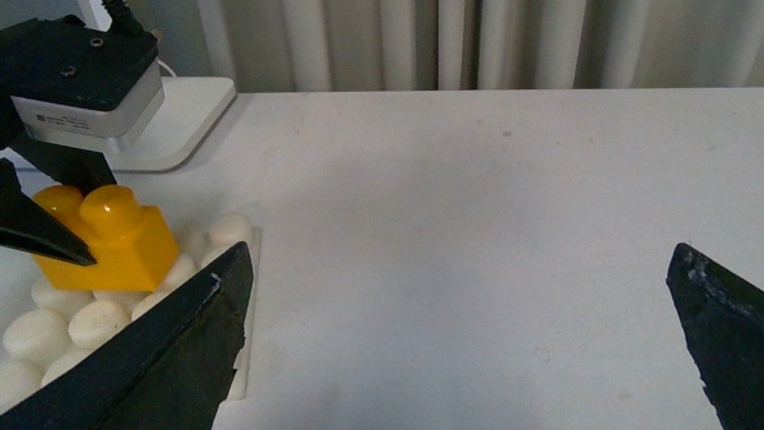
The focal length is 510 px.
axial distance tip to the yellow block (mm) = 119
